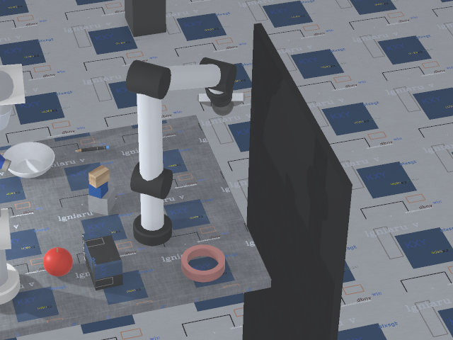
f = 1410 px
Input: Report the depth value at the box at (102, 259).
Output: 3.21 meters
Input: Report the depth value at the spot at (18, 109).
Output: 5.30 meters
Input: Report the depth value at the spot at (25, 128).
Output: 5.21 meters
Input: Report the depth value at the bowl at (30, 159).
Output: 3.59 meters
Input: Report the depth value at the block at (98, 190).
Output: 3.39 meters
